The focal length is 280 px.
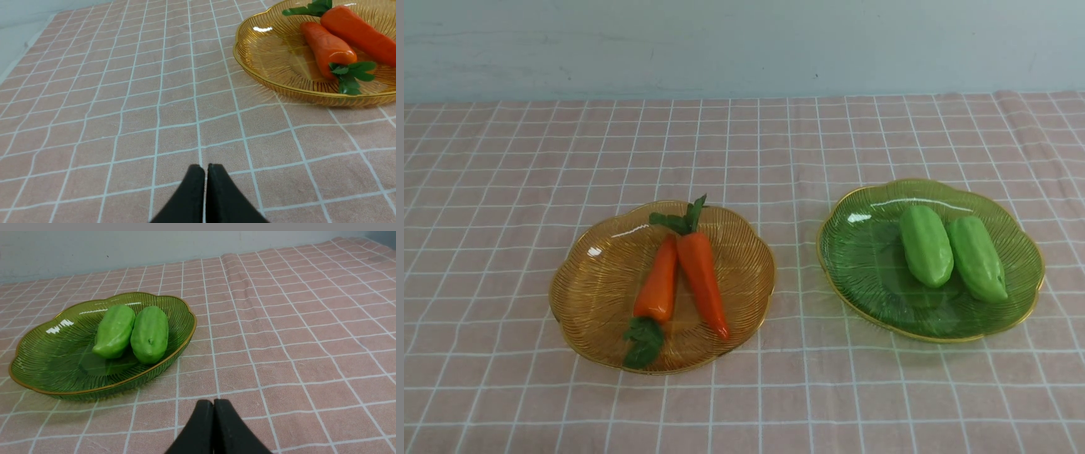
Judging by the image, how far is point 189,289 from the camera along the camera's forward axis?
22.73 inches

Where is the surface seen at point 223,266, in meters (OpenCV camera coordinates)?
(0.046, -0.191, 0.659)

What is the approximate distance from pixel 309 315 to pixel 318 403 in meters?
0.184

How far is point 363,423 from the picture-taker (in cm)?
27.6

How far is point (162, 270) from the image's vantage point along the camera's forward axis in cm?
68.5

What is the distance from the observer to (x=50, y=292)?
0.664m

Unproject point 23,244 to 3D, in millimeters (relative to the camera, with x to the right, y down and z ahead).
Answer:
(-447, -255, 697)

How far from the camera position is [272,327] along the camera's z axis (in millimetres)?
430

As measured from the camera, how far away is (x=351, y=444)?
0.851 ft

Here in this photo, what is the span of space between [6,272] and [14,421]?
588 millimetres

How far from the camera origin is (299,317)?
0.444m

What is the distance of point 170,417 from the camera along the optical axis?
308 mm

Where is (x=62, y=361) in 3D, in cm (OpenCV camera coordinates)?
(-20.4, 2.0, 40.9)

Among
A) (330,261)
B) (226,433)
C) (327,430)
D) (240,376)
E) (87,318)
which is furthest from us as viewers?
(330,261)

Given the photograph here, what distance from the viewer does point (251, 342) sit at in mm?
404

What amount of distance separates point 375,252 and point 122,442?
2.097ft

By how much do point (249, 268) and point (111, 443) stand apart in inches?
18.91

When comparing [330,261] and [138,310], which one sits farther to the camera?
[330,261]

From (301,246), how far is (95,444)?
649mm

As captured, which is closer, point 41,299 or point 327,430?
point 327,430

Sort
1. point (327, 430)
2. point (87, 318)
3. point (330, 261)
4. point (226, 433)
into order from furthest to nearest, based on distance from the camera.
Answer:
1. point (330, 261)
2. point (87, 318)
3. point (327, 430)
4. point (226, 433)

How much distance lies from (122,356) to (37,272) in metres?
0.515
